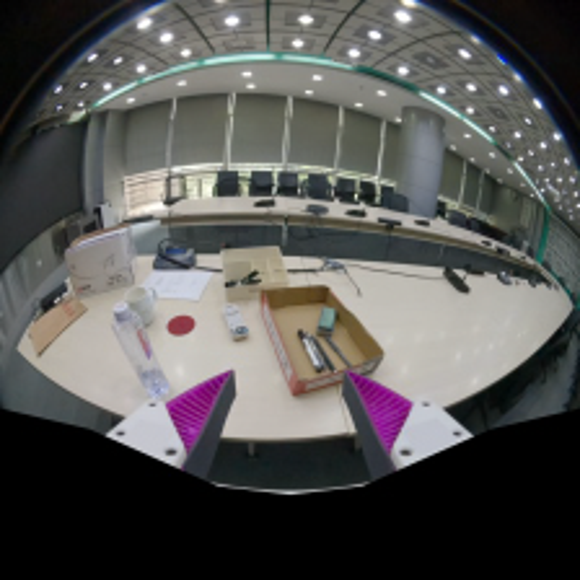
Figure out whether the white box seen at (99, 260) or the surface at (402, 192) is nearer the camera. Should be the white box seen at (99, 260).
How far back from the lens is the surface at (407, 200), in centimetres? It's roughly 317.5 cm from the lens.
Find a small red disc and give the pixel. (182, 327)
